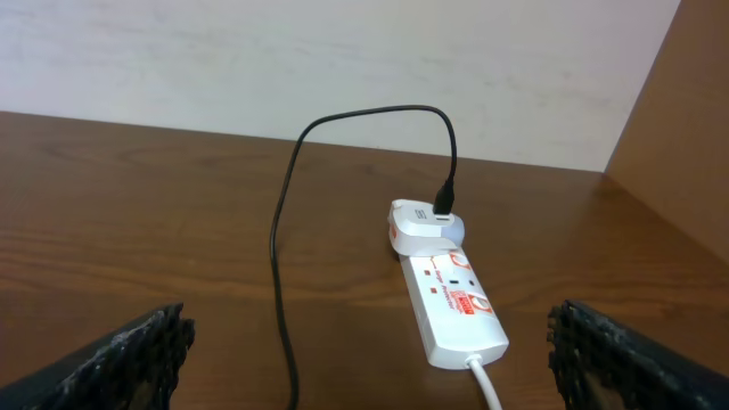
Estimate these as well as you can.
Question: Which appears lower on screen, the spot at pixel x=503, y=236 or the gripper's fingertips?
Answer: the gripper's fingertips

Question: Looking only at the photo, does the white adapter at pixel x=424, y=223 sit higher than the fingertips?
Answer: yes

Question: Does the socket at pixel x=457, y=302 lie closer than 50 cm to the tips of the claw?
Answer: yes

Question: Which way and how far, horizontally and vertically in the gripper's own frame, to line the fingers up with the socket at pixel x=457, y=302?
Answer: right 7.7 cm, then down 12.8 cm

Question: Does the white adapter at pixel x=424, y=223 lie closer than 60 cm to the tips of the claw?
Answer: yes

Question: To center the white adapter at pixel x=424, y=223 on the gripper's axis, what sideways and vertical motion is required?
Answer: right 5.6 cm, then down 8.6 cm

